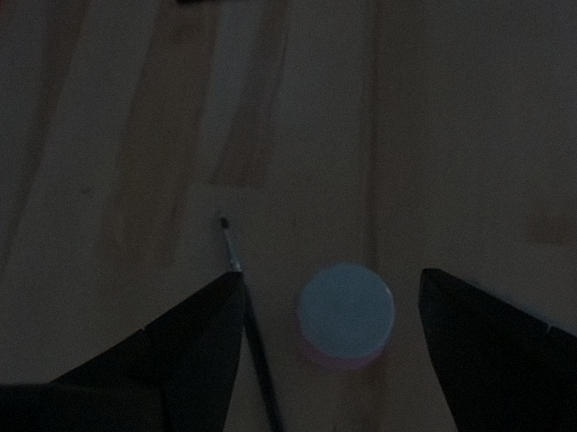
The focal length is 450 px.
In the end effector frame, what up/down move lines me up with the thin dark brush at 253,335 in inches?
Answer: 3.0 down
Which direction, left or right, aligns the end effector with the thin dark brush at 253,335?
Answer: left
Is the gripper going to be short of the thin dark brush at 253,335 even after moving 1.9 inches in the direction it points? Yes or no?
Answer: Yes
